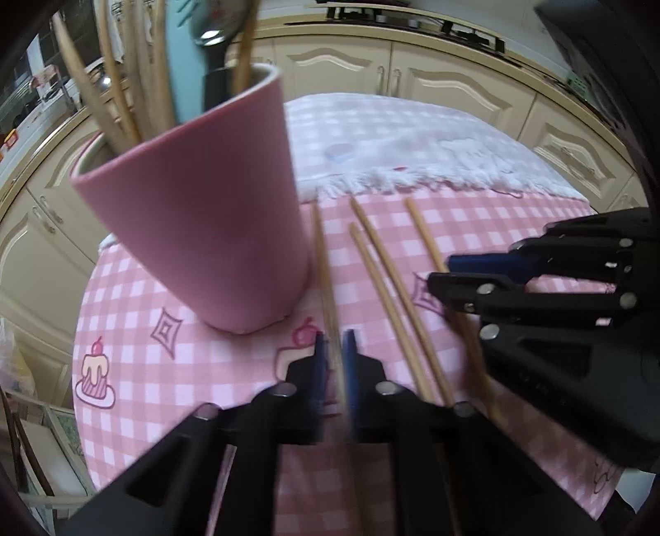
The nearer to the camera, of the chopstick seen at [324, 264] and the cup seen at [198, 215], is the cup.
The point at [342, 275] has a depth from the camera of 14.7 centimeters.
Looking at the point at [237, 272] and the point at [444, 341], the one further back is the point at [444, 341].
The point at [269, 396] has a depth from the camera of 7.5 centimeters.
